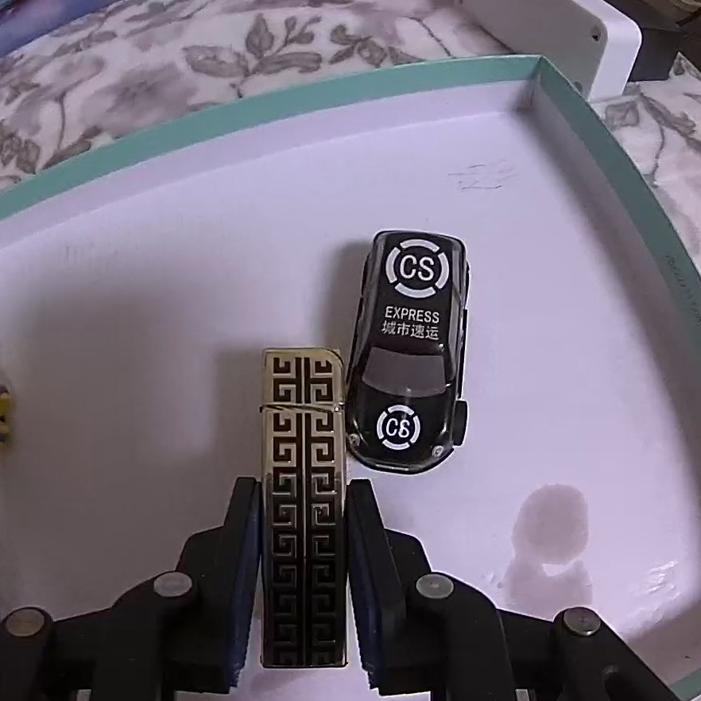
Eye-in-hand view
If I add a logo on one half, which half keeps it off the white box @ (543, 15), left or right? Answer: Left
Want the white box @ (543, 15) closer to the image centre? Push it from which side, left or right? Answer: Right
